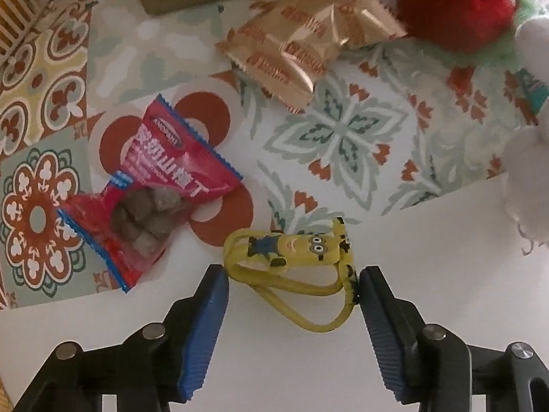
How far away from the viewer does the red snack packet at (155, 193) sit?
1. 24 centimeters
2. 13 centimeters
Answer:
2.
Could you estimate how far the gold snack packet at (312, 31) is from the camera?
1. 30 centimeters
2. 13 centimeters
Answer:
2.
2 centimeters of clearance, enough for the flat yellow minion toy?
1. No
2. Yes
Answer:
1.
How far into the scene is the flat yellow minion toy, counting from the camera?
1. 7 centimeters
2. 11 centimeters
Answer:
2.
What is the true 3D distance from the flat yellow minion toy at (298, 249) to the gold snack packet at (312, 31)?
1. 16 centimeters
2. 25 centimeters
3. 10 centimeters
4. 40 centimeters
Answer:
3.
